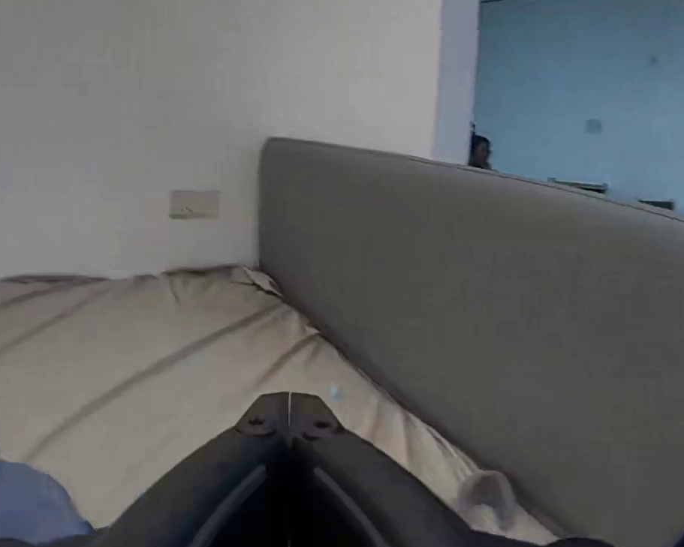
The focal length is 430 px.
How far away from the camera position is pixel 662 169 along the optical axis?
3.766 m

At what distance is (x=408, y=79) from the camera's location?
0.871 meters

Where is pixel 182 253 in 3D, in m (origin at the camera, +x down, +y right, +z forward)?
(-0.067, -0.579, 1.479)

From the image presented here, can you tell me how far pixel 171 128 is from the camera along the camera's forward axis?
131.1cm

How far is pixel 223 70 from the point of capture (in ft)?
4.366

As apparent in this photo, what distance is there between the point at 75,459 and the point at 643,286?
2.853 ft

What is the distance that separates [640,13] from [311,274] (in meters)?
5.151

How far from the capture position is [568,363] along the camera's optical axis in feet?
1.768

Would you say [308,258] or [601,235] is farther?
[308,258]

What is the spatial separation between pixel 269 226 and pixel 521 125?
4.832m

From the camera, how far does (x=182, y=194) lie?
1409 millimetres

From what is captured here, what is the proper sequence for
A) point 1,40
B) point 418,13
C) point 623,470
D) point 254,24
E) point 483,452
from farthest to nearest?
point 254,24
point 1,40
point 418,13
point 483,452
point 623,470

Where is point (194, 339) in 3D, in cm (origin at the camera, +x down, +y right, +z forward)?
(17.7, -37.6, 105.2)

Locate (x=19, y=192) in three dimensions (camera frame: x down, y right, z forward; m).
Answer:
(-0.242, -1.046, 1.108)

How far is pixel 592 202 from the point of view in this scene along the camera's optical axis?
0.507 m

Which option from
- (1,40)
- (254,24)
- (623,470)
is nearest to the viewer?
(623,470)

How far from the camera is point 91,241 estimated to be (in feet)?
4.243

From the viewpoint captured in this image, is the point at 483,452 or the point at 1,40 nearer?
the point at 483,452

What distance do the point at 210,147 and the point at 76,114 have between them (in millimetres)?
485

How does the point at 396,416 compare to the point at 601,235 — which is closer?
the point at 601,235

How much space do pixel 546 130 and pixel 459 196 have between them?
5.058 metres

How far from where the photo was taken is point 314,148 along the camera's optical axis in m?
1.132

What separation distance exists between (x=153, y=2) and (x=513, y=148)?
16.826ft
